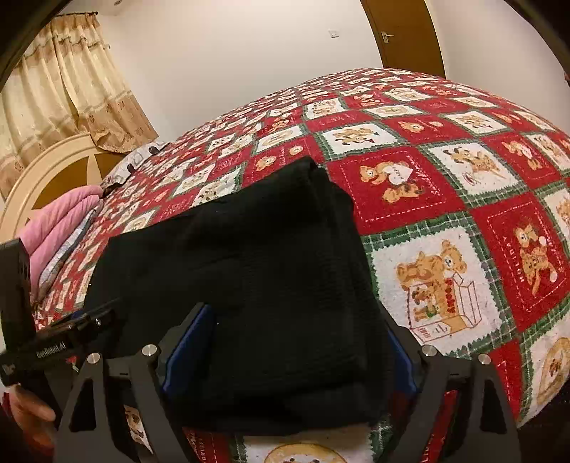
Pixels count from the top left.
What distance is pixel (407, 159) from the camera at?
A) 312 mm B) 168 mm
B
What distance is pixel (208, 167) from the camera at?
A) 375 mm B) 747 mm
A
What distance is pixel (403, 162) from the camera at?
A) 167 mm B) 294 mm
A
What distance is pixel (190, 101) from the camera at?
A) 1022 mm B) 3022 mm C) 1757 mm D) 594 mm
C
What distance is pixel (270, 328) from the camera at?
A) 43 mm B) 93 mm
B
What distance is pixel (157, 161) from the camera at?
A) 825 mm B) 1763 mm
A
